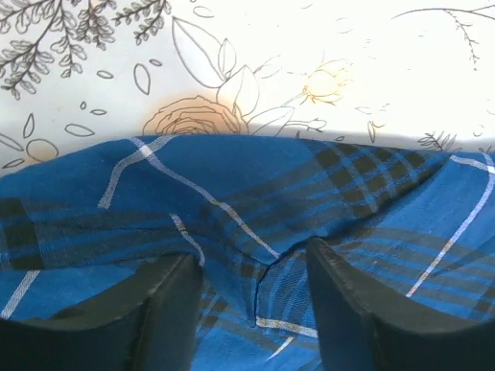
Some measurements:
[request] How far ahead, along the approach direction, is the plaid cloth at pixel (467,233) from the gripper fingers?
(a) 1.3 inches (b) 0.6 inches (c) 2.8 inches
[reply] (b)
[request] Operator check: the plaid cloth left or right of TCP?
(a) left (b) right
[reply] (b)
